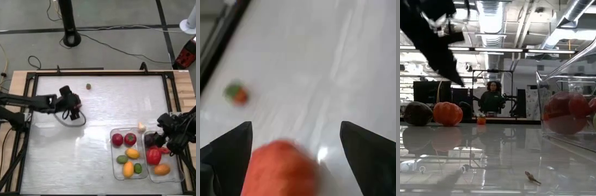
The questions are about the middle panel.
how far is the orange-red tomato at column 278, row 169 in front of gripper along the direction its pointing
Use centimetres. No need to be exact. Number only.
4
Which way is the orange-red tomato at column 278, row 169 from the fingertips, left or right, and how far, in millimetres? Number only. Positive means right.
-12
